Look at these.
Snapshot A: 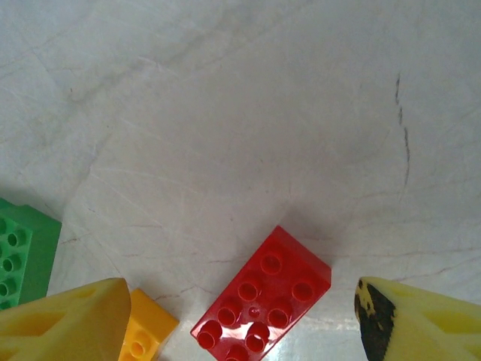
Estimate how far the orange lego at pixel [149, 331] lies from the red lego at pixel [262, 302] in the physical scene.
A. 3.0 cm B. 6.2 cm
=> B
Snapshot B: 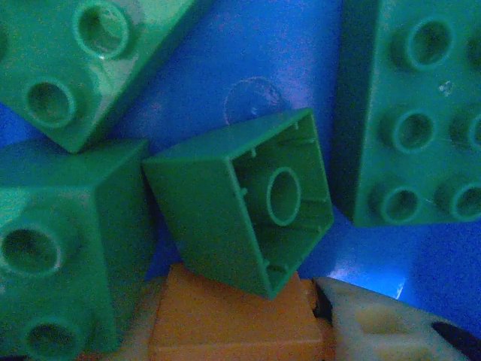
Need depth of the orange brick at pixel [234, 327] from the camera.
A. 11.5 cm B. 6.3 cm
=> B
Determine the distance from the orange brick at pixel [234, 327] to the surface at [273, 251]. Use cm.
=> 1.8 cm.
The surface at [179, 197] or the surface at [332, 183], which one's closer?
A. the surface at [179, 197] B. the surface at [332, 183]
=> A
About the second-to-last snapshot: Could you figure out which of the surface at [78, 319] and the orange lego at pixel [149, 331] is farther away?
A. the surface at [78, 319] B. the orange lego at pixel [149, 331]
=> B
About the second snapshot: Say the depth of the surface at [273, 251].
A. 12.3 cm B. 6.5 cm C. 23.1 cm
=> B
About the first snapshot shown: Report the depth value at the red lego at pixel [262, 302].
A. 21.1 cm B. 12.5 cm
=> B
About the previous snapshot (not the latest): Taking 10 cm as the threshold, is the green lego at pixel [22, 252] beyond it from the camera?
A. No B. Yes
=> B
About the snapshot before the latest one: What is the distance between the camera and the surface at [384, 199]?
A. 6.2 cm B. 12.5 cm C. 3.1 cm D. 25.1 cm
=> B
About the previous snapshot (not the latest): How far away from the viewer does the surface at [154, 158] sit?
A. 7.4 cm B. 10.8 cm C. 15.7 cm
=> C
